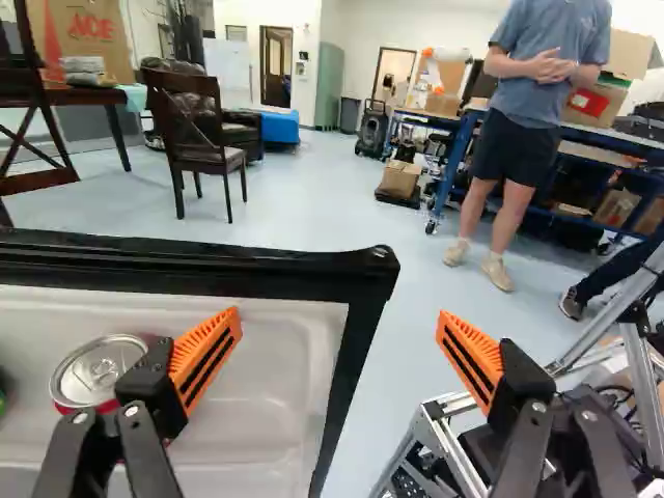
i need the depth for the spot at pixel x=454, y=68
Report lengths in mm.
I'd say 4216 millimetres.

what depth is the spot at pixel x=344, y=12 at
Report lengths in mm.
It's about 4955 millimetres away.

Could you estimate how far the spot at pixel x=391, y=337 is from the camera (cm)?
I'd say 118.5 centimetres.

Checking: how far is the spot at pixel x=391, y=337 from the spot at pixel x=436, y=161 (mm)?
Estimated: 3272 millimetres.

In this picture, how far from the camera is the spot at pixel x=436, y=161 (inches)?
The depth is 143.9 inches.

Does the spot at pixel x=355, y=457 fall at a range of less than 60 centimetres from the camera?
No

